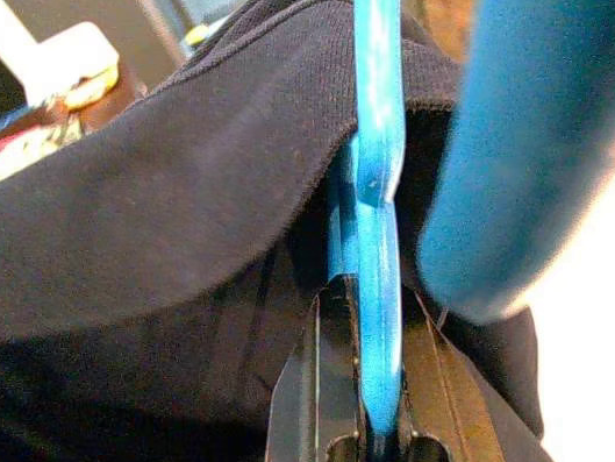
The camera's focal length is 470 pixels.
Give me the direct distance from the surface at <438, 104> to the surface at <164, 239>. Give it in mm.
57 mm
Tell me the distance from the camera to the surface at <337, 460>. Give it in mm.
63 mm
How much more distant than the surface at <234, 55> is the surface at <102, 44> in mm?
1042 mm
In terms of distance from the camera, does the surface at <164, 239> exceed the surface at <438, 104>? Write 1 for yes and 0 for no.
1
